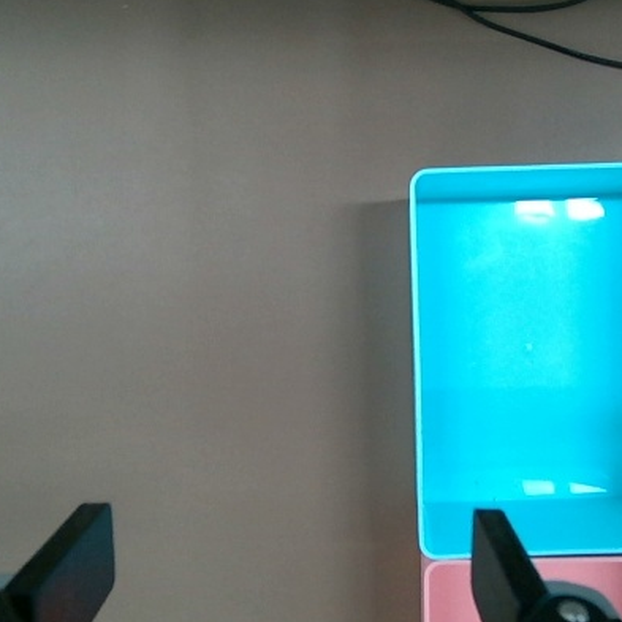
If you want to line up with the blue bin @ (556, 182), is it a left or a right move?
Right.

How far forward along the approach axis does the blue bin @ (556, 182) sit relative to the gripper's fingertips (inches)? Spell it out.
Fifteen inches.

